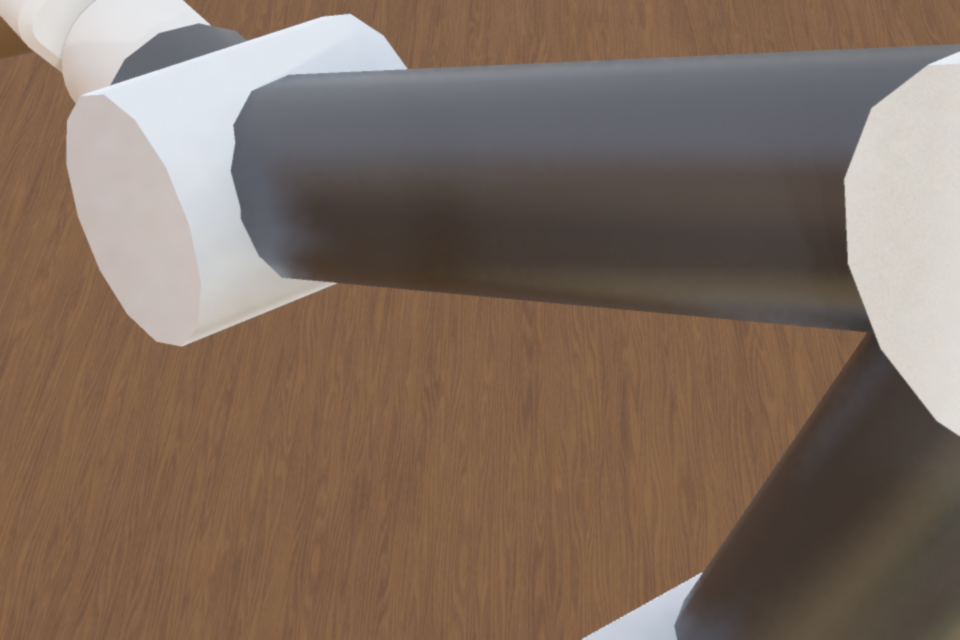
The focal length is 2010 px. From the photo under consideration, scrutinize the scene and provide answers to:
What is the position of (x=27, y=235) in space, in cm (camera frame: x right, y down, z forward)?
(-58.8, -11.0, 260.7)

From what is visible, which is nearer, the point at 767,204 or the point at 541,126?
the point at 767,204

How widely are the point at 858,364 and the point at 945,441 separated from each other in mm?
44

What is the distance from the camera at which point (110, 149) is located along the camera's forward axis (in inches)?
30.89

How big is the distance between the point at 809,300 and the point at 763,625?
0.429 ft

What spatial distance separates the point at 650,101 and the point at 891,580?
0.158 m

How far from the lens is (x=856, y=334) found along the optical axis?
2.446 m

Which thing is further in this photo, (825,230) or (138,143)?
(138,143)

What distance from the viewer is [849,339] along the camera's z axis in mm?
2438

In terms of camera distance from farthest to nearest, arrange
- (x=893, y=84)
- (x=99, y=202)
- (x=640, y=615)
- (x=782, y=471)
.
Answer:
(x=99, y=202) > (x=640, y=615) > (x=782, y=471) > (x=893, y=84)

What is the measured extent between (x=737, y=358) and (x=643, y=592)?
432 mm

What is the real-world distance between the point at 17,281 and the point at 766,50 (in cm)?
120.1

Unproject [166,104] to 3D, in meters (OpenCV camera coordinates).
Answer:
(-0.120, -0.082, 0.765)

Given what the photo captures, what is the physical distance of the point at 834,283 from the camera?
54.7 centimetres

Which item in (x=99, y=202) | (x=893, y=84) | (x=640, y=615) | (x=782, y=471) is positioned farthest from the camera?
(x=99, y=202)

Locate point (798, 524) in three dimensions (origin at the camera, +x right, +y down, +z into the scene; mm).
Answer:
(97, 62, 609)

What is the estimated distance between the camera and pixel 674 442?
227.1 cm

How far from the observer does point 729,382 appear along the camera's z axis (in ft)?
7.757

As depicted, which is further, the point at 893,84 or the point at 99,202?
the point at 99,202

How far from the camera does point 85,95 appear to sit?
0.786m

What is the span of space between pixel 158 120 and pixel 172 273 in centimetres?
6.1

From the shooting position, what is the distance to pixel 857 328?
564 millimetres

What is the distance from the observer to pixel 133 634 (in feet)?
6.601
